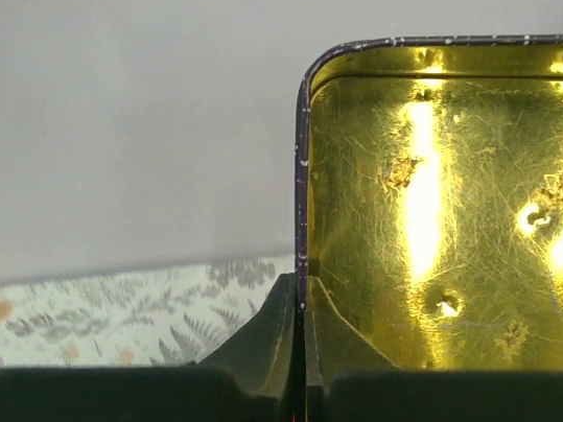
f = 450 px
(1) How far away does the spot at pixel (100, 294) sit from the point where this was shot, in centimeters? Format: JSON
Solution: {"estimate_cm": 51.9}
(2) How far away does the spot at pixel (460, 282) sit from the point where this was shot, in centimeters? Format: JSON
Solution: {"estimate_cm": 15.6}
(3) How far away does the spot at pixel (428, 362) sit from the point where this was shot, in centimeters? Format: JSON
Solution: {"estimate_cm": 15.9}
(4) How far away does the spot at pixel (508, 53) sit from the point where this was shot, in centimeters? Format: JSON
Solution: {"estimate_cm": 13.0}
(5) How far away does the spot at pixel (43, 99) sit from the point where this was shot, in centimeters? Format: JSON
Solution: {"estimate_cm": 37.0}
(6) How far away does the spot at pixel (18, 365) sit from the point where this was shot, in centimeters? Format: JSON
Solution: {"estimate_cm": 46.2}
